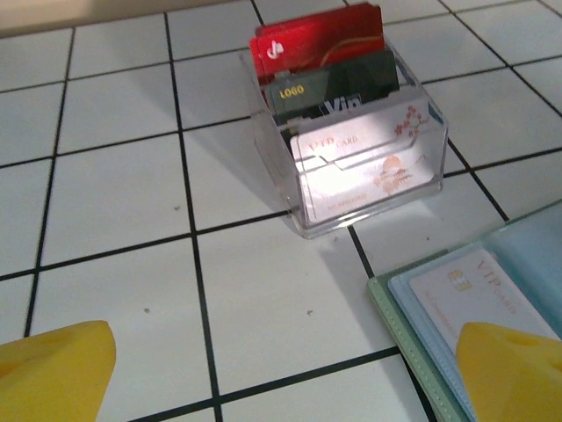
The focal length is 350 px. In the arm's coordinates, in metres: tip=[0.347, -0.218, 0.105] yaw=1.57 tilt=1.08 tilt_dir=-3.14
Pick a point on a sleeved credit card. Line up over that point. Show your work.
Sleeved credit card: at (474, 294)
Where the gripper would land: (284, 394)
Offset right in the picture: about 0.103 m
Offset up in the picture: about 0.047 m
Picture right, in the arm's axes = (cos(yaw), sin(yaw)) = (cos(1.57), sin(1.57)) = (0.001, 1.000)
Picture up, in the arm's axes = (-sin(yaw), cos(yaw)) = (-1.000, 0.001)
Move = offset right * picture right + offset up * picture up = 0.103 * (0.001, 1.000) + 0.047 * (-1.000, 0.001) = (-0.047, 0.103) m
Target = tip + move = (0.347, -0.218) + (-0.047, 0.103) = (0.300, -0.115) m
Length of the move = sqrt((-0.047)^2 + 0.103^2) = 0.113 m
Already lined up (within 0.02 m)? 0.113 >= 0.02, so no
